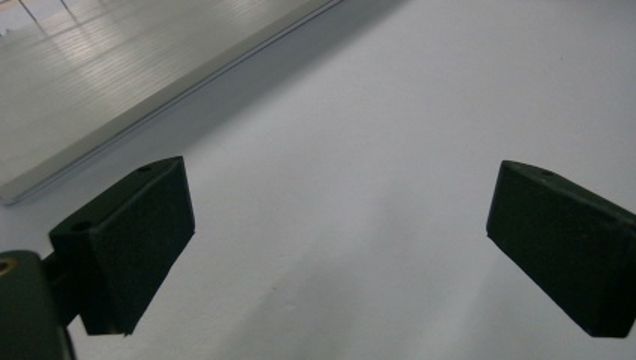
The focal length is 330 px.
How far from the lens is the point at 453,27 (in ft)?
0.82

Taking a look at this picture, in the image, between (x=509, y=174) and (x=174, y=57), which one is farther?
(x=174, y=57)

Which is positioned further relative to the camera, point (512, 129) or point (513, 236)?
point (512, 129)

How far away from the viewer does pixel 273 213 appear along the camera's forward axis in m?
0.16

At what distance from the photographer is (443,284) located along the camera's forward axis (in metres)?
0.14

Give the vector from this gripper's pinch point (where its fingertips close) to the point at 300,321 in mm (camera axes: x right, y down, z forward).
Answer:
(-17, 51, 20)

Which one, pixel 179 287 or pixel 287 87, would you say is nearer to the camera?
pixel 179 287

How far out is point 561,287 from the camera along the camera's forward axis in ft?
0.24

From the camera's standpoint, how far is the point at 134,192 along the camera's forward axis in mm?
73

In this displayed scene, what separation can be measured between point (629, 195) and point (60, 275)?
22.7 cm

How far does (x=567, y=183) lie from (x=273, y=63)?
20.0cm

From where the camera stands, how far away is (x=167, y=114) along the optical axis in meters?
0.21

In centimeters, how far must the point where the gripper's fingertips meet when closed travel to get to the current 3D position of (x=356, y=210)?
5.1

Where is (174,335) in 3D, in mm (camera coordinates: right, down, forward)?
(-57, 63, 130)

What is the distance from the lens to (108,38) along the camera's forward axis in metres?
0.23

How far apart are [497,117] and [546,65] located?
0.07 meters

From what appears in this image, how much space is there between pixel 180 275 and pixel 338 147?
104 millimetres

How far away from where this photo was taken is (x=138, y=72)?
208 millimetres

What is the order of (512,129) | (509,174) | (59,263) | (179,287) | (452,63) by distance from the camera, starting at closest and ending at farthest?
(59,263) → (509,174) → (179,287) → (512,129) → (452,63)

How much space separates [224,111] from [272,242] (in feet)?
0.32

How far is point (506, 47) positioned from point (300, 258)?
0.699 ft

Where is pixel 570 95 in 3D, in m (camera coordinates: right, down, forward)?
(0.160, -0.053, 0.202)

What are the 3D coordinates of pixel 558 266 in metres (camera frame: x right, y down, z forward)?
(0.055, 0.020, 0.073)

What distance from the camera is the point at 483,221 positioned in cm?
15.6

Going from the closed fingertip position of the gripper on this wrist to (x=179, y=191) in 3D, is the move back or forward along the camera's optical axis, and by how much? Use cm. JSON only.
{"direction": "back", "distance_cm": 2.5}

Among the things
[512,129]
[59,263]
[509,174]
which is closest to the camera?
[59,263]

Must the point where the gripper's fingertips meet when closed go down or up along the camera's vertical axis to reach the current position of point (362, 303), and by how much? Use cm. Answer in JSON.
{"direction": "down", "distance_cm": 4.5}
